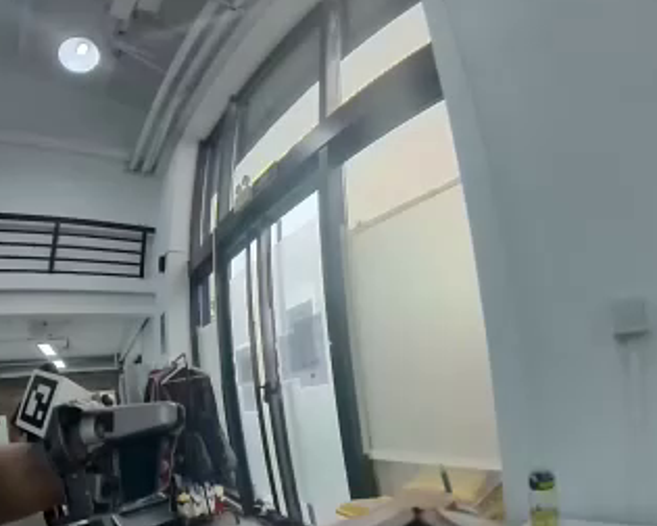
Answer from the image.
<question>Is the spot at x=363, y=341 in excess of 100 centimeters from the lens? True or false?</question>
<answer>True</answer>
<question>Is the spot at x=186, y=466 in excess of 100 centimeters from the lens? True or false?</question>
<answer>True</answer>
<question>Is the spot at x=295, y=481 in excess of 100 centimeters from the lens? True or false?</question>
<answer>True</answer>
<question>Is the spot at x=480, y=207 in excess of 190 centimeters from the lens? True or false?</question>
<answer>False</answer>
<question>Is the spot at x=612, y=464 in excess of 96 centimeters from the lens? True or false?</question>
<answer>False</answer>
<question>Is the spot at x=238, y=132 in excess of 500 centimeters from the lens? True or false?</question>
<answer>False</answer>
